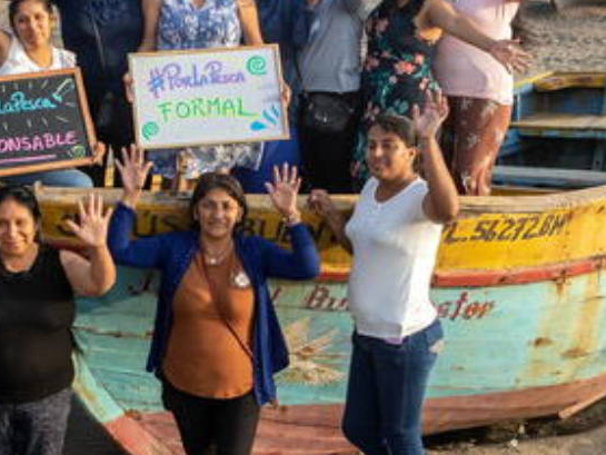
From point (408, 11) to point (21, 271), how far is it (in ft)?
6.44

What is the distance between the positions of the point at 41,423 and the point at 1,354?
306 millimetres

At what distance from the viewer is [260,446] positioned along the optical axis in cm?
479

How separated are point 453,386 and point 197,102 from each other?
5.53ft

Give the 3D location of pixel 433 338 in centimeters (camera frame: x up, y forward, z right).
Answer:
(-39, 386, 45)

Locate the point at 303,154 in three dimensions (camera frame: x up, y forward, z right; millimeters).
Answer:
(343, 5121, -3)

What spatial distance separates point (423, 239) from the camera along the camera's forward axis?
372cm

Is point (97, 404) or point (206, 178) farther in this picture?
point (97, 404)

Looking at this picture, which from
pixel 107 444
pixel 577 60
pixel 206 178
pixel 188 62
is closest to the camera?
pixel 206 178

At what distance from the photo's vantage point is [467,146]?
508 cm

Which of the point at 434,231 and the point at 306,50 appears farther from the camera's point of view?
the point at 306,50

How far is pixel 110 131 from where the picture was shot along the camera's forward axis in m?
4.80

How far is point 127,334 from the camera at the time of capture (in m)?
4.37

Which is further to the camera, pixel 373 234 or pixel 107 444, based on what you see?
pixel 107 444

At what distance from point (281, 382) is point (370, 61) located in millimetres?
1438

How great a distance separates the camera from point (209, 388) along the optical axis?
3.76m

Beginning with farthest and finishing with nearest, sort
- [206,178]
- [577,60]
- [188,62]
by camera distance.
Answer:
[577,60], [188,62], [206,178]

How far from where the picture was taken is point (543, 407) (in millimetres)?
5348

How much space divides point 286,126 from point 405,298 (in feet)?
3.59

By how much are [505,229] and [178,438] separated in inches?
65.9

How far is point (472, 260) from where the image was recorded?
174 inches

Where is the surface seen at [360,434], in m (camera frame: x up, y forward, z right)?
(-0.77, 4.08, 0.21)

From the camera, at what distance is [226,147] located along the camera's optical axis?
15.5 feet
